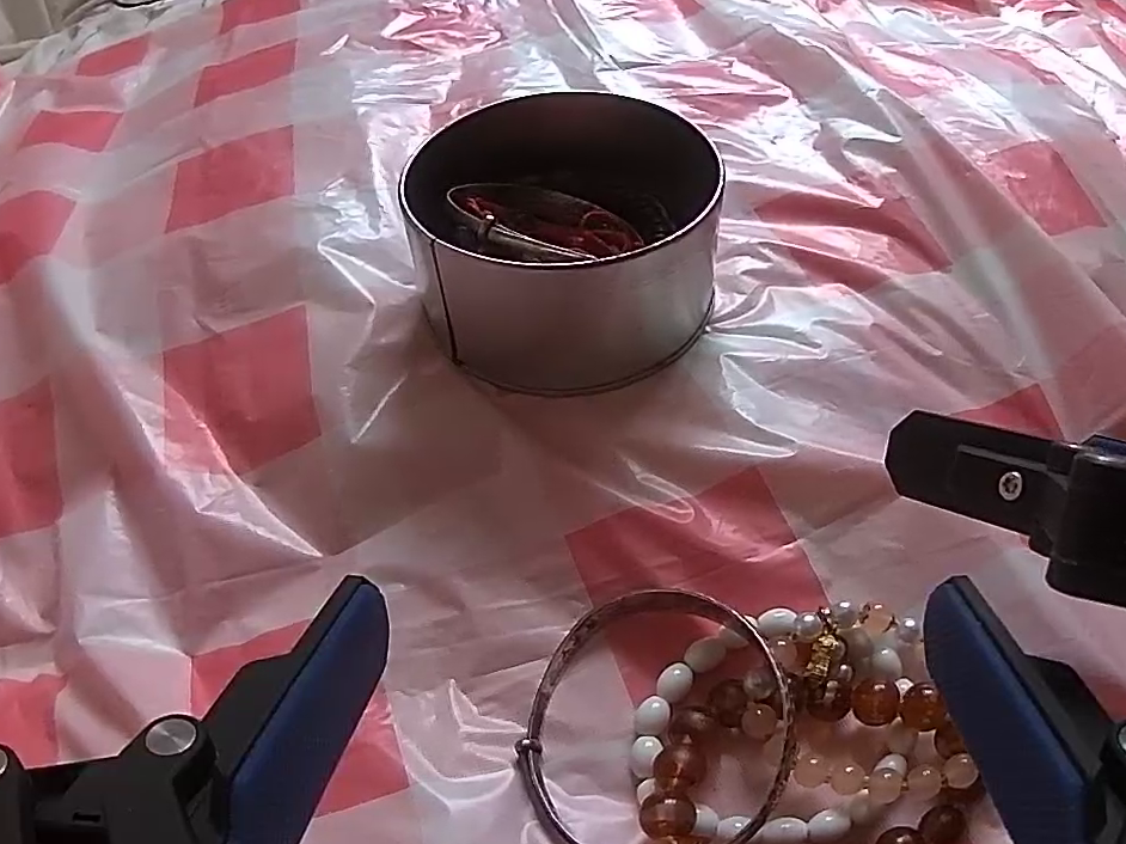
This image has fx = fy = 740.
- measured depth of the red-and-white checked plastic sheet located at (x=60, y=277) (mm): 216
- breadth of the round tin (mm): 88
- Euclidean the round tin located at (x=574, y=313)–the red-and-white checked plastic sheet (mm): 210
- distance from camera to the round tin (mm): 199
